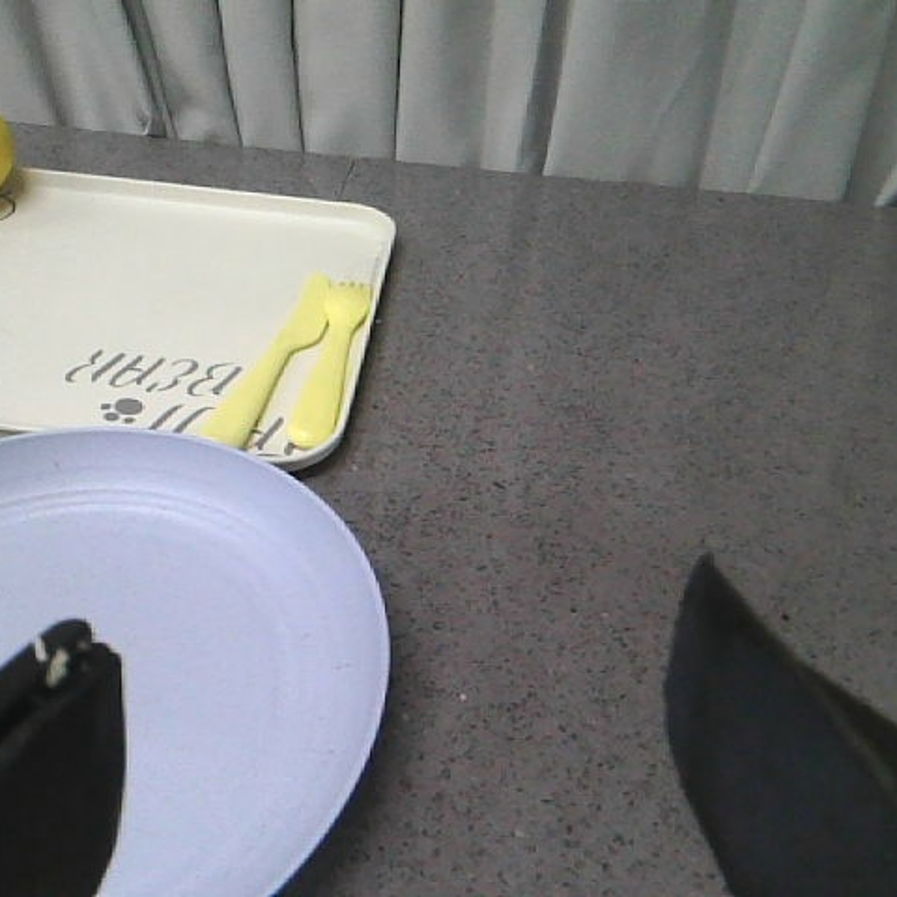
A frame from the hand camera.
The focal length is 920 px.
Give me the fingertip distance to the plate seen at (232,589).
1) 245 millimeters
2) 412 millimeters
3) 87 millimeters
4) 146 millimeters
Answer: 1) 245 millimeters
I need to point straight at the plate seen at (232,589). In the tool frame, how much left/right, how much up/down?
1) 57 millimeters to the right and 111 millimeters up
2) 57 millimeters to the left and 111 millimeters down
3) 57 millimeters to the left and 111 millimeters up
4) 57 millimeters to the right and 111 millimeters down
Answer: 2) 57 millimeters to the left and 111 millimeters down
